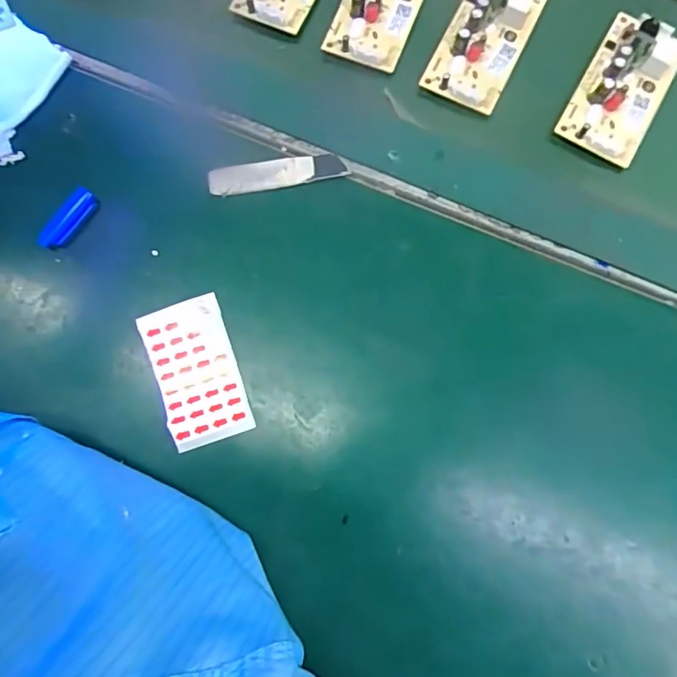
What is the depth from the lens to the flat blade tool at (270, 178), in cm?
35.8
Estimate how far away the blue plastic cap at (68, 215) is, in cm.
35.2
